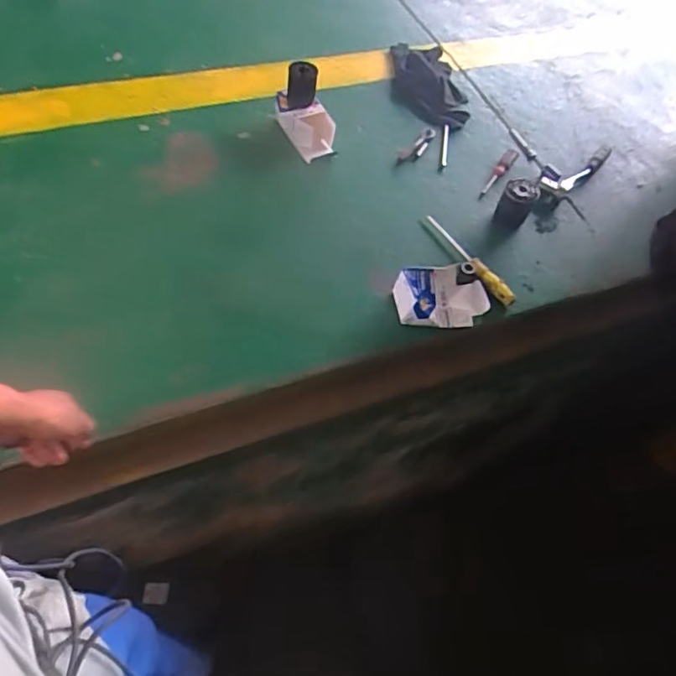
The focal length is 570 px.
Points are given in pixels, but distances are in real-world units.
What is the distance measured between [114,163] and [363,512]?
1.19 m

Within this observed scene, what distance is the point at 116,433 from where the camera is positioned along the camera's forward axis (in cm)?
88.2

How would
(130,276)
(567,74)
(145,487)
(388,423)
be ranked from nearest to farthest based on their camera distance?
(145,487), (130,276), (388,423), (567,74)

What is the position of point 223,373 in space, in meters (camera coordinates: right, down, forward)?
(-0.194, 0.060, 0.965)

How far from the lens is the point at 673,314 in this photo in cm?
125.9

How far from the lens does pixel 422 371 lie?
104.6 centimetres

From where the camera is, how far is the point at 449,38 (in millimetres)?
1511

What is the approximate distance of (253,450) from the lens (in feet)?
3.28

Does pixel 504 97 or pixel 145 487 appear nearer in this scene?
pixel 145 487

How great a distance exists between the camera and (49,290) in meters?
0.99

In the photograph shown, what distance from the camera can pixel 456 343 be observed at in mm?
1047

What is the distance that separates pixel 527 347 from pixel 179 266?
681 mm

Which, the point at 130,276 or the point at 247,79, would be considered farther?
the point at 247,79

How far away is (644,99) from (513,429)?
91.4 cm

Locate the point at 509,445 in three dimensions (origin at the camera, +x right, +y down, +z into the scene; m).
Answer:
(0.525, 0.330, 1.743)

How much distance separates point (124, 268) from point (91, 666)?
70.4cm

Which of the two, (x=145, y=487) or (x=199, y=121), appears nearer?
(x=145, y=487)

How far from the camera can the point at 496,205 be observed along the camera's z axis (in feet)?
3.92

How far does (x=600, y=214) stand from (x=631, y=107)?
400 millimetres

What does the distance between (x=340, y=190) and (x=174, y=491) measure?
67.4cm

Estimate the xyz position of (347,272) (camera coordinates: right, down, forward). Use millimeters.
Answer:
(18, -125, 1084)

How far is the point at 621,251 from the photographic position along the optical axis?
45.88 inches

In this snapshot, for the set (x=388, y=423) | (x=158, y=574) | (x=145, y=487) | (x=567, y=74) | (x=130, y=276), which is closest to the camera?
(x=145, y=487)
